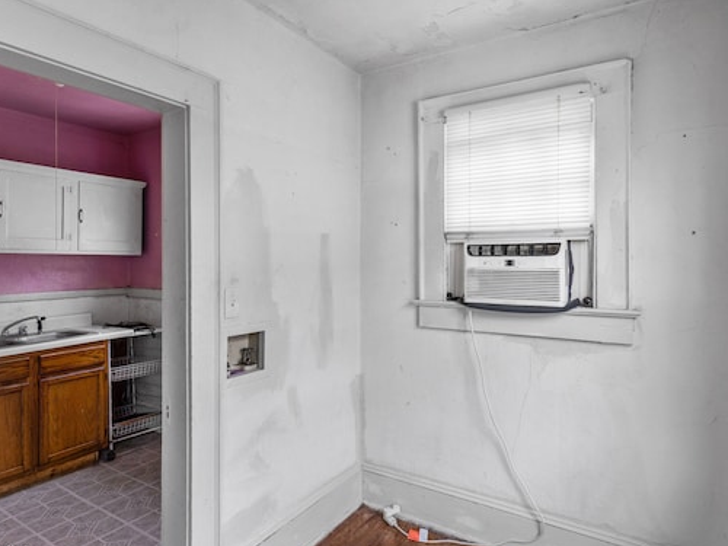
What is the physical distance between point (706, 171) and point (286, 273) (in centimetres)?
183

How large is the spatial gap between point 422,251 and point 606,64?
46.7 inches

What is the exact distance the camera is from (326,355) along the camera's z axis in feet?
8.08

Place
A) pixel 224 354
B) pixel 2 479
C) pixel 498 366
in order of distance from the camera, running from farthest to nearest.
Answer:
1. pixel 2 479
2. pixel 498 366
3. pixel 224 354

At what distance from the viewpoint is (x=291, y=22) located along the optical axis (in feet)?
6.91

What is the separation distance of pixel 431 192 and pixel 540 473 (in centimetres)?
149

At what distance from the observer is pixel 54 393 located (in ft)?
9.93

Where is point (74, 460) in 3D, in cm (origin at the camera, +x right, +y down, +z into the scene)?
(-199, 129, 314)

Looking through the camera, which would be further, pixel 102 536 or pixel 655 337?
pixel 102 536

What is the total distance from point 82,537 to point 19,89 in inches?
108

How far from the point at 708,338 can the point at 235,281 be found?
1939 mm

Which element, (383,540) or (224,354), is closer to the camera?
(224,354)

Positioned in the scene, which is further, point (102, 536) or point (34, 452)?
point (34, 452)

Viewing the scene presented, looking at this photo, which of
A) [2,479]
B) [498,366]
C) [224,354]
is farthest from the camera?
[2,479]

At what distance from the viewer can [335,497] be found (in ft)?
8.12

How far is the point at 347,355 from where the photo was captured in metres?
2.61

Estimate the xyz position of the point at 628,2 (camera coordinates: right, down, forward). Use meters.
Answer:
(1.12, -1.15, 1.91)

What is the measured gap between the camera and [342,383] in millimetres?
2579

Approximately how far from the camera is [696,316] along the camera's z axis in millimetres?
1832

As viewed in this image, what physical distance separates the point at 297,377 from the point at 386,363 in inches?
22.2

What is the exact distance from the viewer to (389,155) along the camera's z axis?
8.45 ft

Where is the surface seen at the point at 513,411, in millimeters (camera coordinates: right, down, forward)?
(733, 679, 2230)

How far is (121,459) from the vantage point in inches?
132
